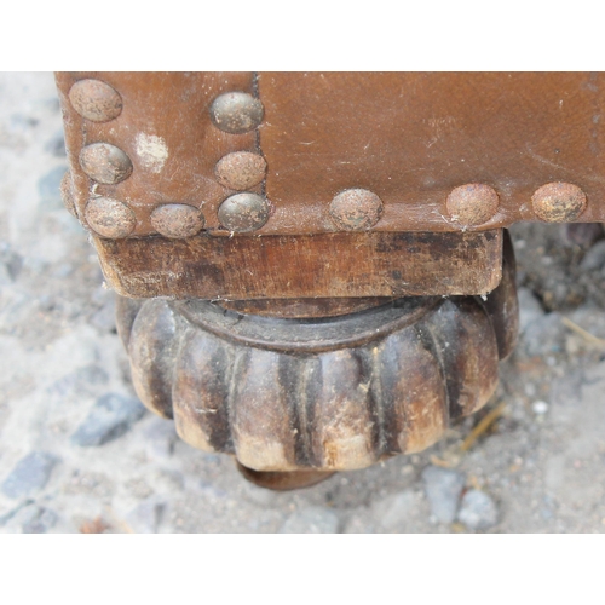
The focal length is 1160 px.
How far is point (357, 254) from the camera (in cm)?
26.1
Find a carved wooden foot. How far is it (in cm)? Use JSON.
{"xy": [317, 376], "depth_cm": 29.5}
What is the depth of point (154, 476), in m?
0.374
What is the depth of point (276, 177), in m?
0.238
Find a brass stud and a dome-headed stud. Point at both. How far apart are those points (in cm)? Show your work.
Brass stud: pixel (356, 209), depth: about 24.0 cm
Dome-headed stud: pixel (177, 220), depth: about 24.0 cm
Gap in the image plane: about 3.7 cm
Depth gap = 24.0 - 24.0 = 0.0 cm
Straight-line distance = sqrt(gap in the image plane^2 + depth gap^2) = sqrt(3.7^2 + 0.0^2) = 3.7 cm
